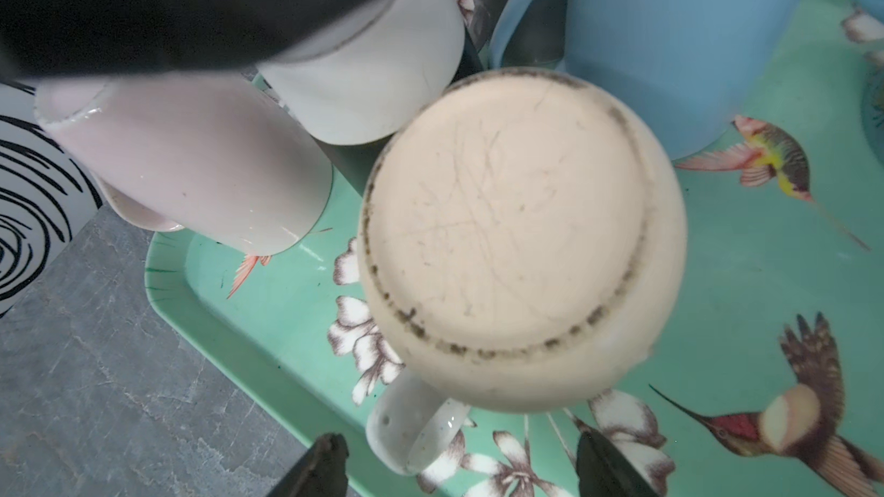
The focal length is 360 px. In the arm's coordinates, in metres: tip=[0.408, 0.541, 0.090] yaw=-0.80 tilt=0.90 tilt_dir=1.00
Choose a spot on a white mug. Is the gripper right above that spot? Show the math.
White mug: at (374, 66)
Going straight down, the gripper lands at: (501, 433)
Error right in the picture ~ -0.016 m
Error up in the picture ~ 0.097 m
Picture right, in the arm's axes = (cos(yaw), sin(yaw)) = (cos(-0.80), sin(-0.80)) = (0.697, -0.717)
Picture up, in the arm's axes = (-sin(yaw), cos(yaw)) = (0.717, 0.697)
Move = error right * picture right + error up * picture up = -0.016 * (0.697, -0.717) + 0.097 * (0.717, 0.697) = (0.058, 0.079) m
New position = tip + move = (0.408, 0.541) + (0.058, 0.079) = (0.466, 0.620) m
Length of the move = sqrt(0.058**2 + 0.079**2) = 0.098 m
Lined up (within 0.02 m)? 0.098 >= 0.02, so no
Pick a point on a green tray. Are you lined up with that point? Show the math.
Green tray: at (771, 264)
Going straight down, the gripper lands at: (501, 433)
Error right in the picture ~ 0.116 m
Error up in the picture ~ 0.059 m
Picture right, in the arm's axes = (cos(yaw), sin(yaw)) = (cos(-0.80), sin(-0.80)) = (0.697, -0.717)
Picture up, in the arm's axes = (-sin(yaw), cos(yaw)) = (0.717, 0.697)
Move = error right * picture right + error up * picture up = 0.116 * (0.697, -0.717) + 0.059 * (0.717, 0.697) = (0.123, -0.042) m
New position = tip + move = (0.408, 0.541) + (0.123, -0.042) = (0.531, 0.499) m
Length of the move = sqrt(0.123**2 + (-0.042)**2) = 0.130 m
Lined up (within 0.02 m)? 0.130 >= 0.02, so no
